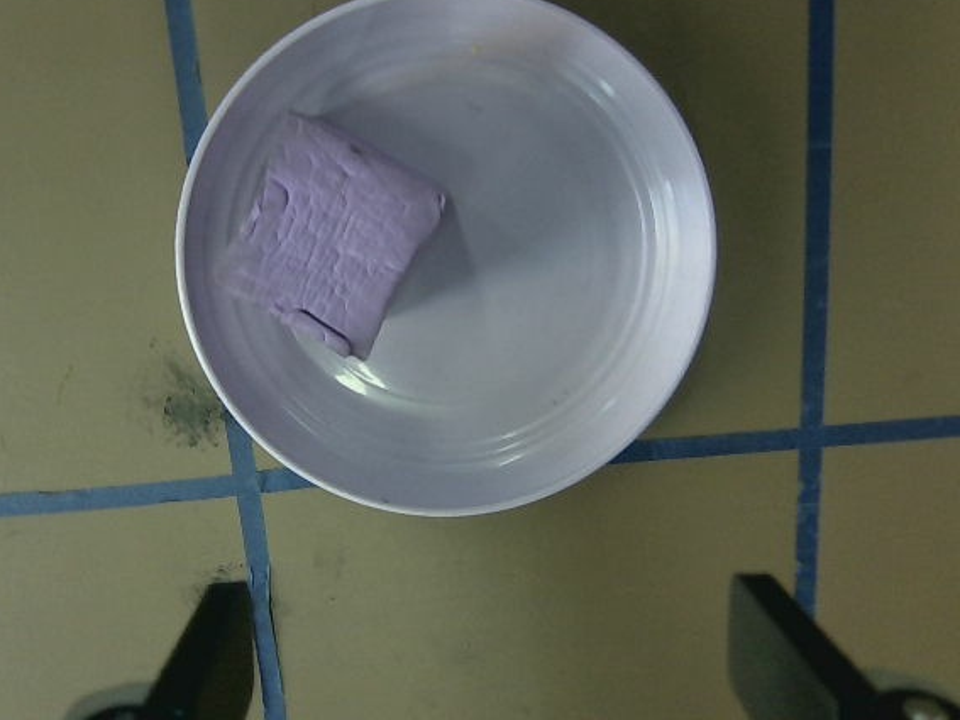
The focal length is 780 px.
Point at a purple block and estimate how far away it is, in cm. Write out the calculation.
Position in the image: (334, 232)
Opposite edges: (281, 320), (372, 150)
Span in the image = sqrt((372 - 281)^2 + (320 - 150)^2) = 193 px
True span: about 6.8 cm
Depth = focal length * true span / span in the image = 780 * 6.8 / 193 = 27.5 cm
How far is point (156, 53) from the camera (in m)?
0.299
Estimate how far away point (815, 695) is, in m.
0.112
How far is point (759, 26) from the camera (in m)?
0.298
